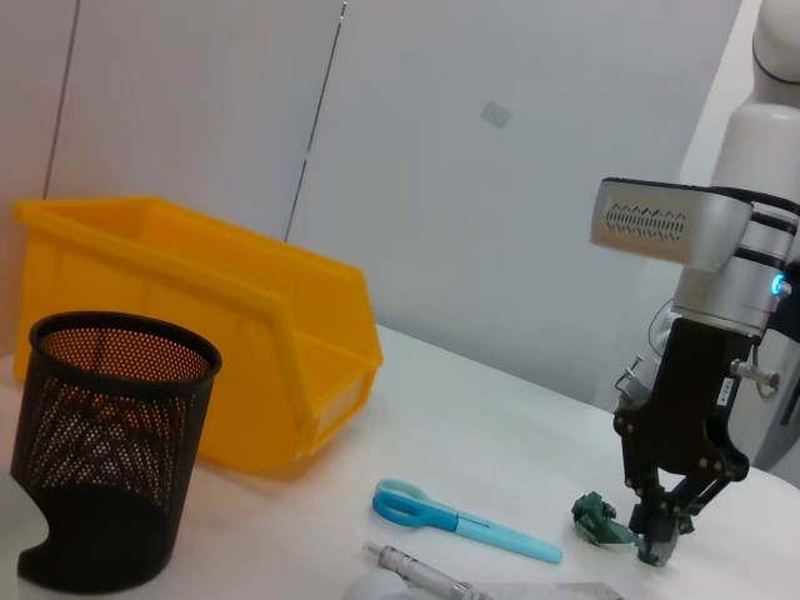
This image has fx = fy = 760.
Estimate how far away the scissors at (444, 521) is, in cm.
46.7
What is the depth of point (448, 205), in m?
0.857
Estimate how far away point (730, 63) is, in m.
2.218
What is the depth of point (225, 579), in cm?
37.3
